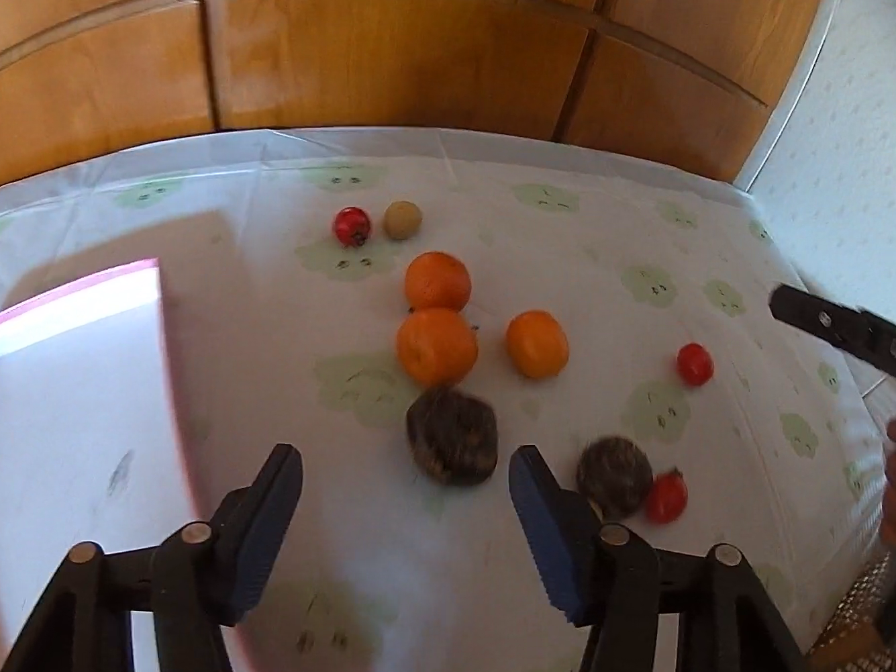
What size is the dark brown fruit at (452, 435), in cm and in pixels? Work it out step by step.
Actual size ≈ 4.5 cm
Opposite edges: (452, 387), (452, 486)
Size in the image = 486 - 387 = 99 px
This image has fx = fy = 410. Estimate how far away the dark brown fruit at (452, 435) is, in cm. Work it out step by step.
Depth = focal length · actual size / size in the image = 410 · 4.5 / 99 = 18.6 cm
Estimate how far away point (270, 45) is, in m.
0.300
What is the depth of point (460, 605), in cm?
15.4
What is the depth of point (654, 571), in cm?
5.9
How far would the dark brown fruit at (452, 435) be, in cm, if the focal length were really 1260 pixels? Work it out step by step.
Depth = focal length · actual size / size in the image = 1260 · 4.5 / 99 = 57.3 cm
